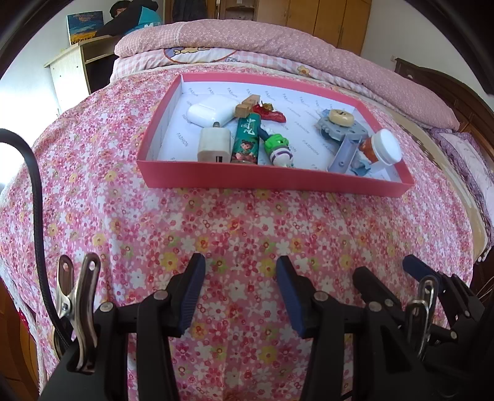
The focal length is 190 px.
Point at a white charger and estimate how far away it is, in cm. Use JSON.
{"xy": [215, 146], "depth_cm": 13.6}
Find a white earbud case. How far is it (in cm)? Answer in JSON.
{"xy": [210, 111], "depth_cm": 16.3}
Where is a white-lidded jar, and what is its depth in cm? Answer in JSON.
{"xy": [383, 148], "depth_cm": 14.6}
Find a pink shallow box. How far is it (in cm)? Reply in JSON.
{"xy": [271, 181], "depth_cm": 14.0}
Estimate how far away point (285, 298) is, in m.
0.091
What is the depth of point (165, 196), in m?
0.142
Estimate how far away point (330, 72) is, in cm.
52.8
